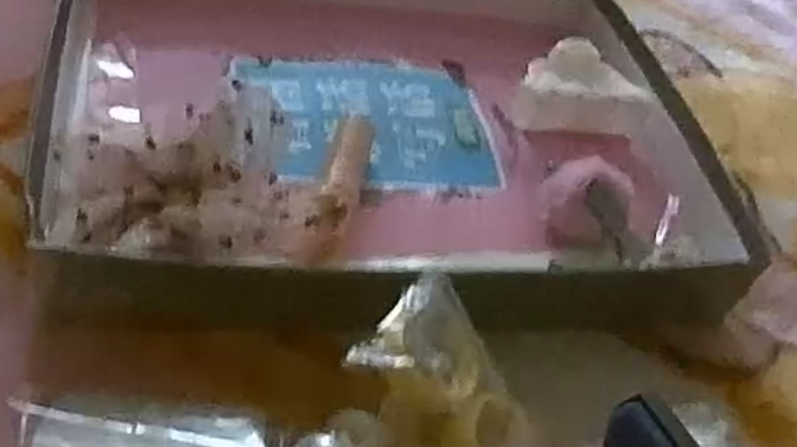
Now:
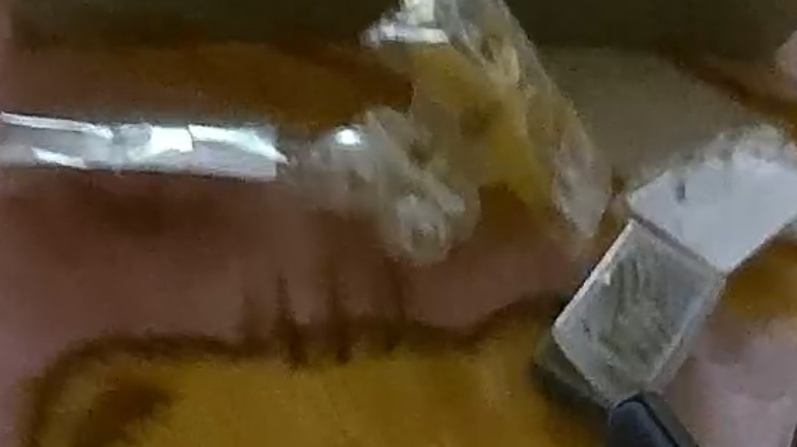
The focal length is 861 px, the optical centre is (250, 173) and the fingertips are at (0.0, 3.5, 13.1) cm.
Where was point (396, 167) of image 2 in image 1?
out of view
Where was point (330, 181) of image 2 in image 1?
out of view
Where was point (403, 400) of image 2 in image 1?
out of view
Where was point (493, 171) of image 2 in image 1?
out of view
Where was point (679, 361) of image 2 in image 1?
out of view
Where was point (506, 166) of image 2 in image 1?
out of view
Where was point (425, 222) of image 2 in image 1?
out of view
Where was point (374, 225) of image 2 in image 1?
out of view
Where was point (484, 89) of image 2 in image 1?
[440, 403]
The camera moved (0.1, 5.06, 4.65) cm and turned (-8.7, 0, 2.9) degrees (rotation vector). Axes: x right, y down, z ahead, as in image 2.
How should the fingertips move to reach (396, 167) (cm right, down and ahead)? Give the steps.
Match in image 1: out of view, so can't triangulate
Depth ≈ 20.9 cm
Right of the camera = (x - centre x) * depth / focal length = (396 - 250) * 20.9 / 861 = 3.5 cm
Down from the camera = (y - centre y) * depth / focal length = (167 - 173) * 20.9 / 861 = -0.1 cm
From the fingertips = (right, down, depth) - fingertips = (3.5, -0.1, 20.9) - (0.0, 3.5, 13.1) = (3.5, -3.6, 7.8) cm
Between the fingers? no
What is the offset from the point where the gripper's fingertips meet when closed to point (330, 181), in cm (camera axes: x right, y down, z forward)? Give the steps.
Match in image 1: out of view, so can't triangulate
Depth ≈ 22.0 cm
Right of the camera = (x - centre x) * depth / focal length = (330 - 250) * 22.0 / 861 = 2.0 cm
Down from the camera = (y - centre y) * depth / focal length = (181 - 173) * 22.0 / 861 = 0.2 cm
From the fingertips = (right, down, depth) - fingertips = (2.0, 0.2, 22.0) - (0.0, 3.5, 13.1) = (2.0, -3.3, 8.9) cm
Between the fingers? no
